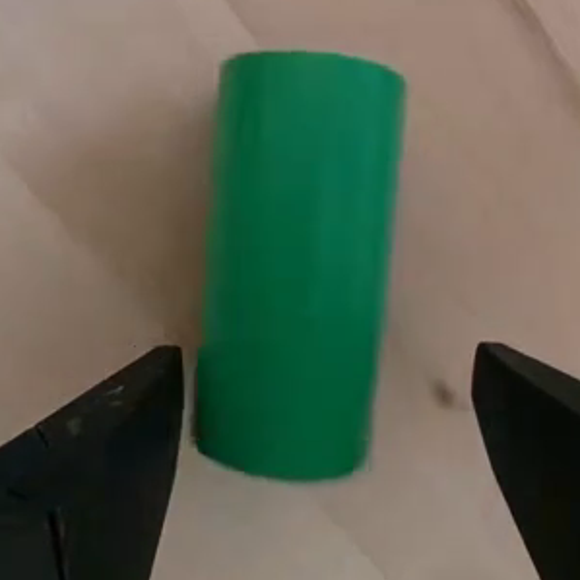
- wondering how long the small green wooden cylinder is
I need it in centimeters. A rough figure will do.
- 6 cm.
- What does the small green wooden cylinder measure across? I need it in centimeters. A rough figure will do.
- I'd say 3 cm.
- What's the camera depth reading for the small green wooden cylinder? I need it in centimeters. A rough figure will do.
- The small green wooden cylinder sits about 9 cm away.
